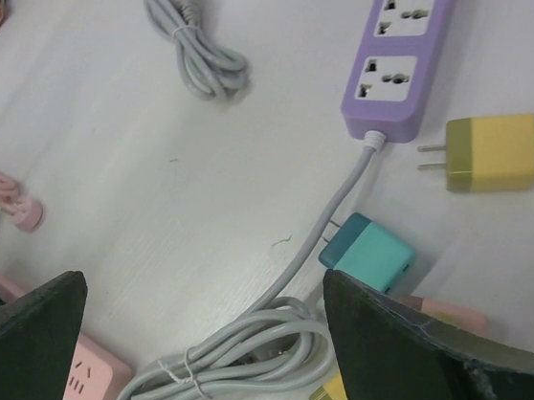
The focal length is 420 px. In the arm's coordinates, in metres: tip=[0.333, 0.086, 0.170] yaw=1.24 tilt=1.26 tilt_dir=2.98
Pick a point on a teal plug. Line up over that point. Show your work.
Teal plug: at (365, 253)
Where the gripper would land: (297, 317)
Gap right in the image ≈ 0.043 m
Gap up in the image ≈ 0.037 m
Image right, in the arm's axes = (cos(yaw), sin(yaw)) = (cos(1.24), sin(1.24)) = (0.325, 0.946)
Image up, in the arm's axes = (-sin(yaw), cos(yaw)) = (-0.946, 0.325)
Move = gap right × image right + gap up × image up = 0.043 × (0.325, 0.946) + 0.037 × (-0.946, 0.325) = (-0.021, 0.053) m
Target = tip + move = (0.333, 0.086) + (-0.021, 0.053) = (0.312, 0.139) m
Length of the move = √((-0.021)² + 0.053²) = 0.057 m
Lined up already (within 0.02 m)? 0.057 ≥ 0.02, so no
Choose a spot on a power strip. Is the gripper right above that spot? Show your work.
Power strip: at (407, 24)
Where the gripper would land: (297, 317)
Gap right in the image ≈ 0.091 m
Gap up in the image ≈ 0.192 m
Image right, in the arm's axes = (cos(yaw), sin(yaw)) = (cos(1.24), sin(1.24)) = (0.325, 0.946)
Image up, in the arm's axes = (-sin(yaw), cos(yaw)) = (-0.946, 0.325)
Move = gap right × image right + gap up × image up = 0.091 × (0.325, 0.946) + 0.192 × (-0.946, 0.325) = (-0.152, 0.148) m
Target = tip + move = (0.333, 0.086) + (-0.152, 0.148) = (0.181, 0.234) m
Length of the move = √((-0.152)² + 0.148²) = 0.212 m
Lined up (within 0.02 m)? 0.212 ≥ 0.02, so no
